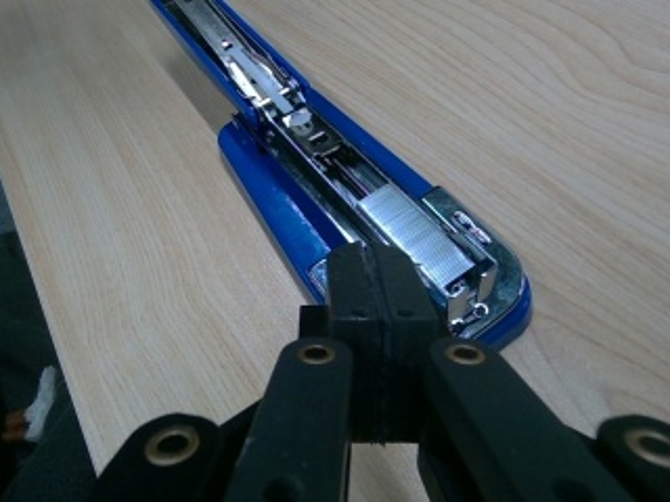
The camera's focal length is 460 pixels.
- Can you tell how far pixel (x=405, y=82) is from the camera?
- 20.4 cm
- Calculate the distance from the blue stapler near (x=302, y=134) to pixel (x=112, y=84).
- 14.3 cm
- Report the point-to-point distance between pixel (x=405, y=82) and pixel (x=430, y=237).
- 11.0 cm
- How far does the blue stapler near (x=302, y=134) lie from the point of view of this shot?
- 15.2 cm
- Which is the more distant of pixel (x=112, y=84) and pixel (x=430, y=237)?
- Pixel (x=112, y=84)
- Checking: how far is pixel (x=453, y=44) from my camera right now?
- 21.3 cm
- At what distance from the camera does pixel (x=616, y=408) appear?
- 12.3 cm
